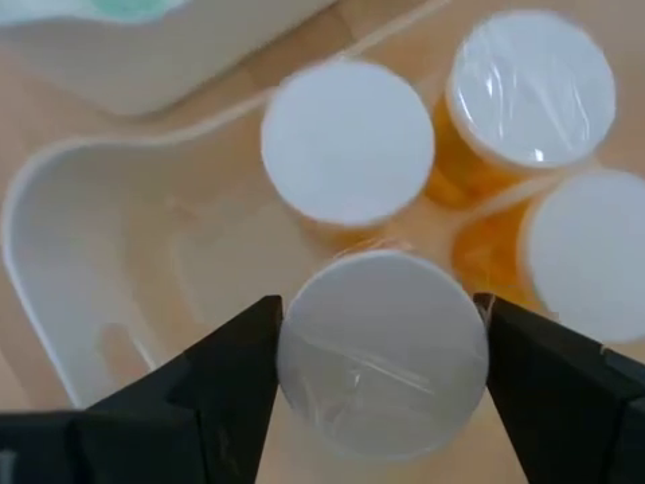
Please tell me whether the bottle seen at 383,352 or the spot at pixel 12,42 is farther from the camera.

The spot at pixel 12,42 is deeper.

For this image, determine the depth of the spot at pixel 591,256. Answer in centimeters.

About 10.9 centimetres from the camera.

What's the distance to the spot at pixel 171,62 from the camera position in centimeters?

Estimated at 15.3 centimetres.

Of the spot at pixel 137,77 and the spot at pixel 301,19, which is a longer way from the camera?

The more distant is the spot at pixel 301,19.

